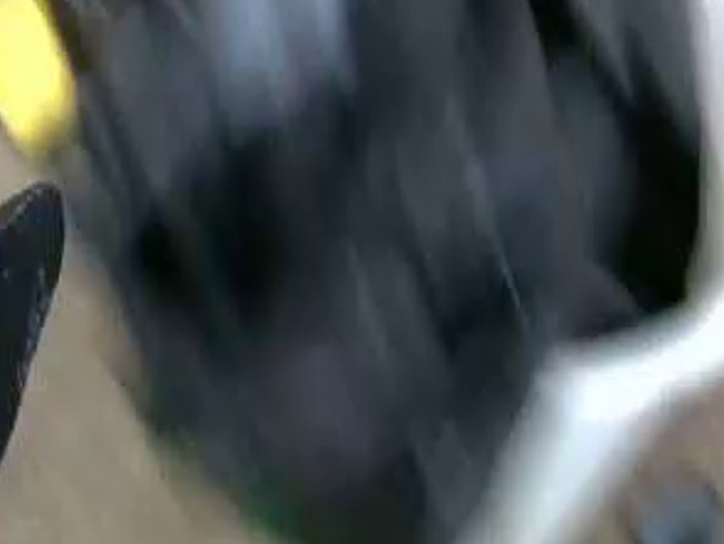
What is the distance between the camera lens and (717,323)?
0.796 feet

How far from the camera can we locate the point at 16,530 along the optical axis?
1.573ft

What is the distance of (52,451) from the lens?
1.647ft

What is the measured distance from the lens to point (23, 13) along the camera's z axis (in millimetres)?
617

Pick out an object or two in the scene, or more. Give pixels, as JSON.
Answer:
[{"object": "bag", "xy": [348, 141]}]

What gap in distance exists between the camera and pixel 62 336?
0.533m
